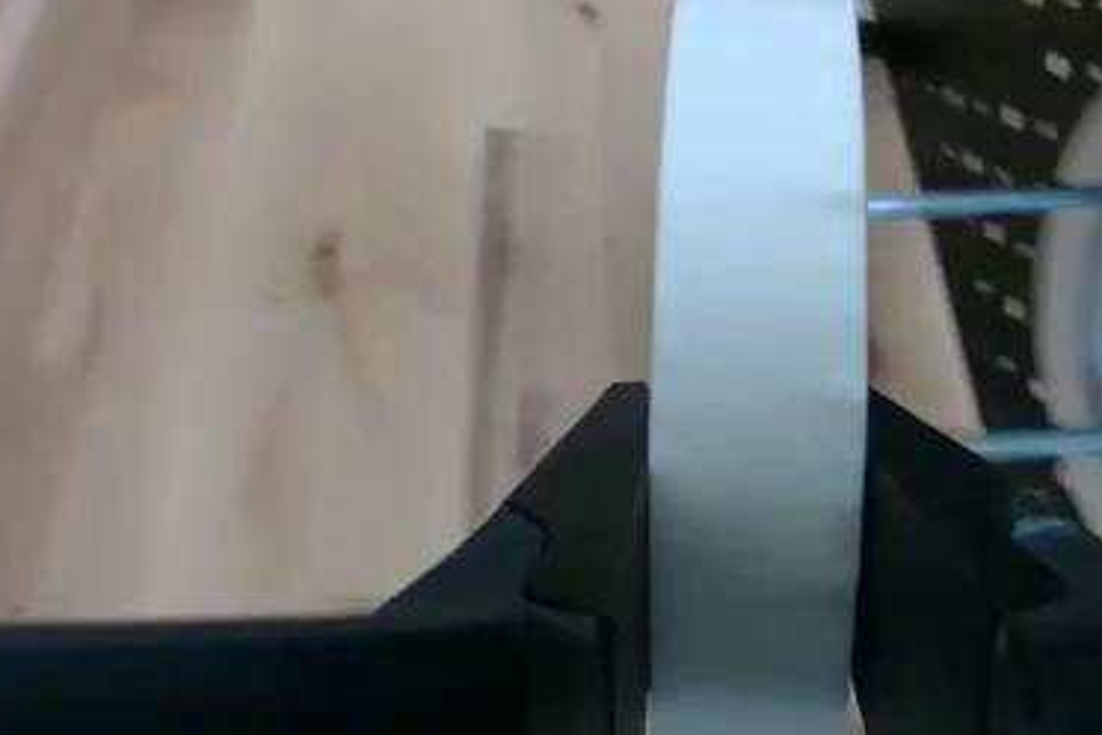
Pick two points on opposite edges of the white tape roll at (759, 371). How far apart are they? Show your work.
Physical size ≈ 1.8 cm
Edge pixels: (655, 357), (862, 363)
Apparent size = √((862 - 655)² + (363 - 357)²) = 207 px
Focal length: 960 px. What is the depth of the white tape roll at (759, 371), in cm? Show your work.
Depth = focal length × physical size / apparent size = 960 × 1.8 / 207 = 8.3 cm
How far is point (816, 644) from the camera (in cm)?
8.6
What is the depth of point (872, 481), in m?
0.082
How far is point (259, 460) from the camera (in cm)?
29.3
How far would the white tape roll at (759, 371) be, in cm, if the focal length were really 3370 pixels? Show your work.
Depth = focal length × physical size / apparent size = 3370 × 1.8 / 207 = 29.3 cm
